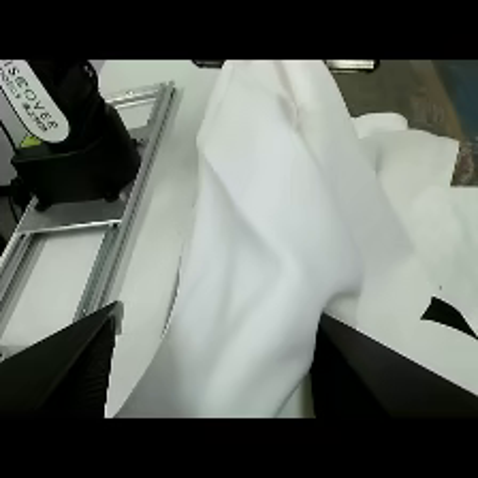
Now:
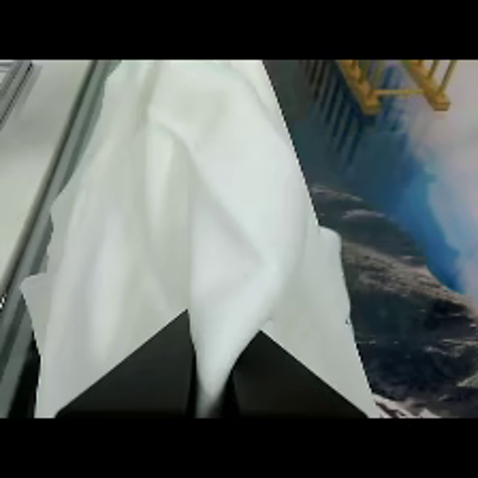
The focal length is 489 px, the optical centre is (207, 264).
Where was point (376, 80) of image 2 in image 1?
out of view
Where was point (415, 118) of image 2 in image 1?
out of view
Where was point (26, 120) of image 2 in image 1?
[173, 141]
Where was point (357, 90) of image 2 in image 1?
out of view
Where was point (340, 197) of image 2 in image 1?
out of view
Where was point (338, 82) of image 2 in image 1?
out of view
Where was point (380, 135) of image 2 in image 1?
out of view
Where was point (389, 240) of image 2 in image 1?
out of view
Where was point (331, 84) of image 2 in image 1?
out of view
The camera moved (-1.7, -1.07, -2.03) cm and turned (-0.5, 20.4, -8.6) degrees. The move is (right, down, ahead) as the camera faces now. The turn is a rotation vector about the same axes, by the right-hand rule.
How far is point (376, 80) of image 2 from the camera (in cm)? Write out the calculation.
In image 1: out of view, so can't triangulate
Depth ≈ 77.9 cm
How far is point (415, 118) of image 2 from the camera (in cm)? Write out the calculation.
In image 1: out of view, so can't triangulate
Depth ≈ 72.9 cm
